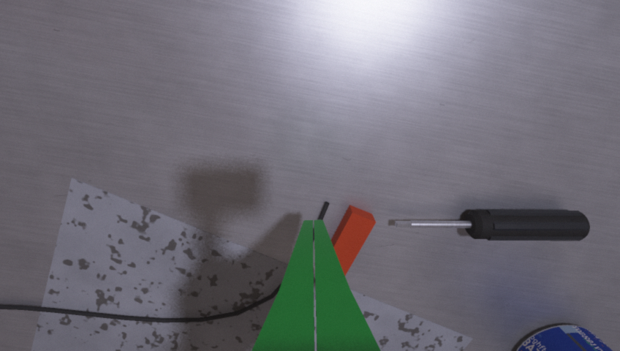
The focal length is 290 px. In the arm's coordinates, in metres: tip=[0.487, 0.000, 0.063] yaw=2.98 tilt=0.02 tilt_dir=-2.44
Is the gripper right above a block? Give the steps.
Block: at (352, 235)
Going straight down, the gripper lands at: (311, 187)
Gap right in the picture ≈ 0.027 m
Gap up in the picture ≈ -0.031 m
Picture right, in the arm's axes = (cos(yaw), sin(yaw)) = (cos(2.98), sin(2.98)) = (-0.987, 0.161)
Picture up, in the arm's axes = (-sin(yaw), cos(yaw)) = (-0.161, -0.987)
Move = gap right × picture right + gap up × picture up = 0.027 × (-0.987, 0.161) + (-0.031) × (-0.161, -0.987) = (-0.022, 0.035) m
New position = tip + move = (0.487, 0.000) + (-0.022, 0.035) = (0.465, 0.035) m
Length of the move = √((-0.022)² + 0.035²) = 0.041 m
Lined up (within 0.02 m)? 0.041 ≥ 0.02, so no
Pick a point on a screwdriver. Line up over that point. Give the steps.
Screwdriver: at (515, 224)
Going straight down, the gripper lands at: (311, 187)
Gap right in the picture ≈ 0.132 m
Gap up in the picture ≈ -0.021 m
Picture right, in the arm's axes = (cos(yaw), sin(yaw)) = (cos(2.98), sin(2.98)) = (-0.987, 0.161)
Picture up, in the arm's axes = (-sin(yaw), cos(yaw)) = (-0.161, -0.987)
Move = gap right × picture right + gap up × picture up = 0.132 × (-0.987, 0.161) + (-0.021) × (-0.161, -0.987) = (-0.127, 0.042) m
New position = tip + move = (0.487, 0.000) + (-0.127, 0.042) = (0.360, 0.042) m
Length of the move = √((-0.127)² + 0.042²) = 0.134 m
Lined up to begin with (within 0.02 m)? 0.134 ≥ 0.02, so no
